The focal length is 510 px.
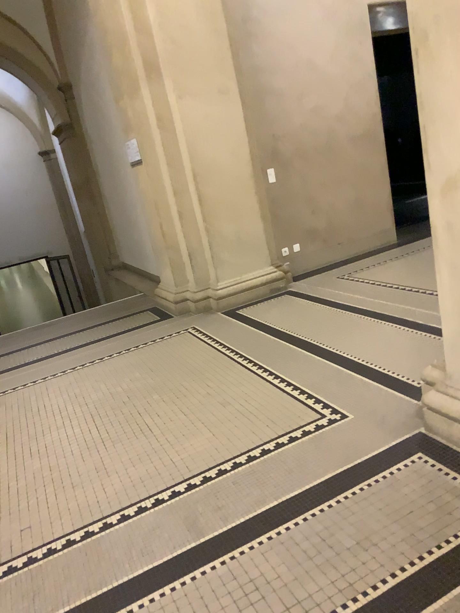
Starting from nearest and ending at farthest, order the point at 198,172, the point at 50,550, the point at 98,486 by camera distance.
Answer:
the point at 50,550
the point at 98,486
the point at 198,172

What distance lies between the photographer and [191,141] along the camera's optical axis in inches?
193

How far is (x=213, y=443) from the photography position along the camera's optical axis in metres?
2.69

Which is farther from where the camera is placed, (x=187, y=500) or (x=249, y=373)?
(x=249, y=373)

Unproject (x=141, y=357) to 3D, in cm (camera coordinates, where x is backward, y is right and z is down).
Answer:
(-427, -74, 48)

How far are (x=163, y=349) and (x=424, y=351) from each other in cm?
212

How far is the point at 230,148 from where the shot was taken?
488 centimetres

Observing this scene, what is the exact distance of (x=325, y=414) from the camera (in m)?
2.72

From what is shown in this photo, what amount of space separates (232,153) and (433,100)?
3.16m

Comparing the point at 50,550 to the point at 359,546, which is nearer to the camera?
the point at 359,546

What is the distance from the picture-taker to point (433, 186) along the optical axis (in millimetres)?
1967

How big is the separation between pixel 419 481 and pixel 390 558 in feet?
1.40

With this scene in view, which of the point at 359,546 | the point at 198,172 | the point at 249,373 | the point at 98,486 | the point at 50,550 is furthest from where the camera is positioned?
the point at 198,172

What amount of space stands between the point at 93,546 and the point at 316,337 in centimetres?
222

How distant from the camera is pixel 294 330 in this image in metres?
4.05

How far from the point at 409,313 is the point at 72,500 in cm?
272

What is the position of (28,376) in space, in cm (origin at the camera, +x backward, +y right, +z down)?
(-432, -171, 65)

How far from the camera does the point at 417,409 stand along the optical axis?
258cm

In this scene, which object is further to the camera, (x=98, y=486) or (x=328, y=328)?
(x=328, y=328)

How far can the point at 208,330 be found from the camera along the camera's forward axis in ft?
14.9

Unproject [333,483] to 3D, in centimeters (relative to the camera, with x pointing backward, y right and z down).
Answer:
(-215, 44, 78)

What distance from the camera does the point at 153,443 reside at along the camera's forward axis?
9.25ft

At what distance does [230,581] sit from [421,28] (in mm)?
2085
